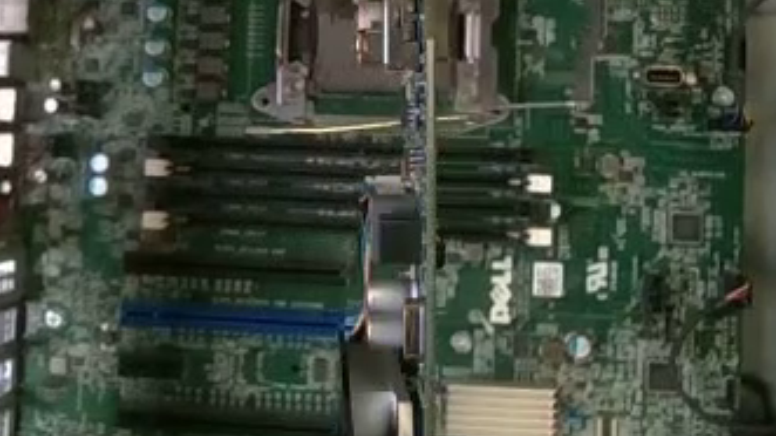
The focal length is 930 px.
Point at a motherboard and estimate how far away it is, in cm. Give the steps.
Position in the image: (219, 101)
Endpoints: (24, 188), (741, 194)
Apparent size = sqrt((741 - 24)**2 + (194 - 188)**2) = 717 px
Physical size ~ 28.6 cm
Depth = focal length * physical size / apparent size = 930 * 28.6 / 717 = 37.1 cm
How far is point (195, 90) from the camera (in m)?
0.374
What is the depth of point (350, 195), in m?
0.366
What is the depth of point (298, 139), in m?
0.370
